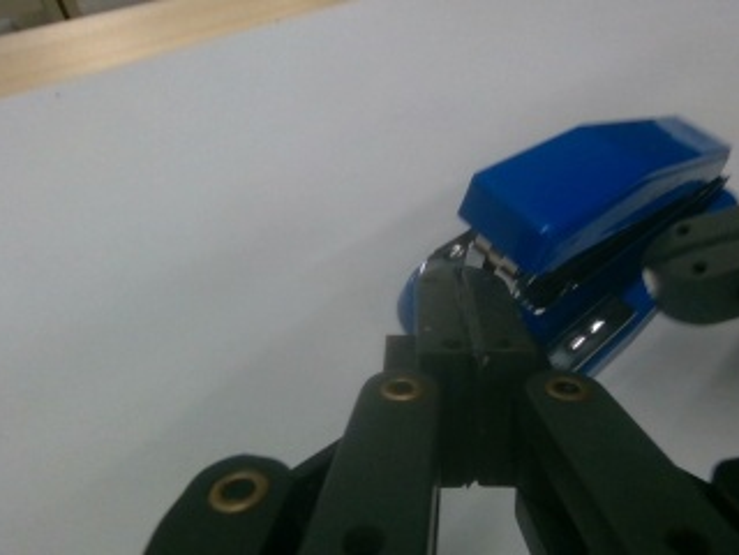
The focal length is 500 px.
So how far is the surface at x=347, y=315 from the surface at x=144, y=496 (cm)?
7.0 cm.
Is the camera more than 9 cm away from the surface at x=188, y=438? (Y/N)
Y.
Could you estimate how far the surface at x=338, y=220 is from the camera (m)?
0.181 m.
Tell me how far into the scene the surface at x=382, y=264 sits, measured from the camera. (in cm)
16.9 cm.
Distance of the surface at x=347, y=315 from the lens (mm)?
156 mm.
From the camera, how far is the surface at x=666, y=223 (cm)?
15.5 cm.
